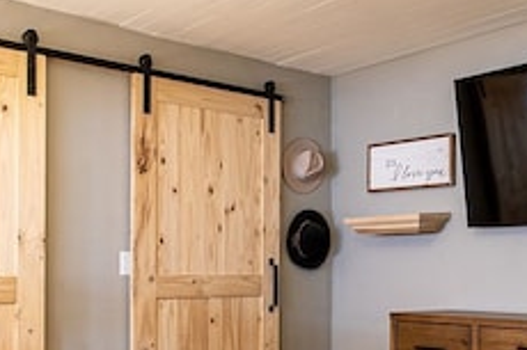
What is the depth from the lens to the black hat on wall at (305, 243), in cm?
425.8
